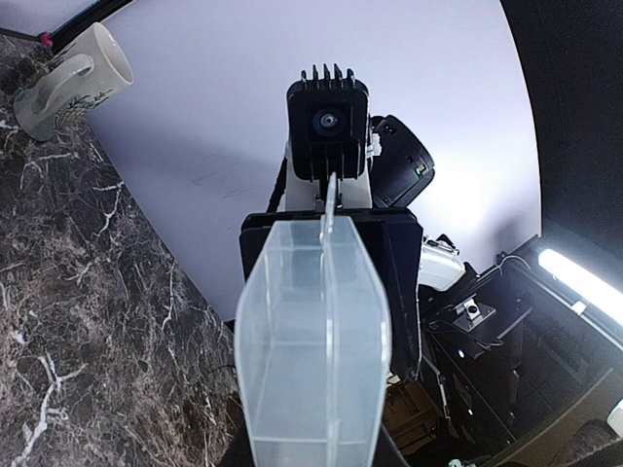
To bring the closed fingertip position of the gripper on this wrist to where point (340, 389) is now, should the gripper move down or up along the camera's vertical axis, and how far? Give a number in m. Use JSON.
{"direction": "up", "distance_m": 0.027}

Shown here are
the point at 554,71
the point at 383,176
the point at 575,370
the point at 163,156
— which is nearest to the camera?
the point at 383,176

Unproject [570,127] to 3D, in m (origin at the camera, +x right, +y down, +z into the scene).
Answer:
(2.191, -0.873, 2.023)

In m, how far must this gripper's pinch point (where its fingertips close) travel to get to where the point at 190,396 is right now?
0.373

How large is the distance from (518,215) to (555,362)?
351.6 centimetres

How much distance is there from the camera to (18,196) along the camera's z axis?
24.6 centimetres

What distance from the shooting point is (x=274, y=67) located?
0.579m

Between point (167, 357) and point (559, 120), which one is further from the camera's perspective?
point (559, 120)

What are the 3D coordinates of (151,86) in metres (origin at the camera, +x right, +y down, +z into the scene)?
(-0.283, -0.277, 0.537)

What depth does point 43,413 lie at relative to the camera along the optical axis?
0.556 ft

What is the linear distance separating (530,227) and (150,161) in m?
1.053

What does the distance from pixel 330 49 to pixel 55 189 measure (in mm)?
532

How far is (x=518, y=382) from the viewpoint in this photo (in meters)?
3.701

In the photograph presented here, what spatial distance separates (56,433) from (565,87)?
3.104 metres

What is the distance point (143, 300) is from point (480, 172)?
0.788 metres

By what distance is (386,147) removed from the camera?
0.245 metres

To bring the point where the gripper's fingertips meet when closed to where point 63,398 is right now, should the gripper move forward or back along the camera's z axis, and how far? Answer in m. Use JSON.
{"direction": "forward", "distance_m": 0.106}

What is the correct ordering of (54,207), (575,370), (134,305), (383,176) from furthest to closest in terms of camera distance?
(575,370)
(134,305)
(54,207)
(383,176)

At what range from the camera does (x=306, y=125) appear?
146 millimetres

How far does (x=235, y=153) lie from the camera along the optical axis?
24.59 inches

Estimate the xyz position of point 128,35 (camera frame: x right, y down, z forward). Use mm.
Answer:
(-330, -375, 492)

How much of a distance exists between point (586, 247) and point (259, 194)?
289.2cm

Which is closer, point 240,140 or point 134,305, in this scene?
point 134,305

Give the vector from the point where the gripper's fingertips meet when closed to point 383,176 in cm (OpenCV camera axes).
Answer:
(5.8, -9.8, 15.5)

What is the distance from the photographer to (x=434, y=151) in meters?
0.707

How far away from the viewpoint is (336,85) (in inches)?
5.25

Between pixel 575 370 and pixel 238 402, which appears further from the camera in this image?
pixel 575 370
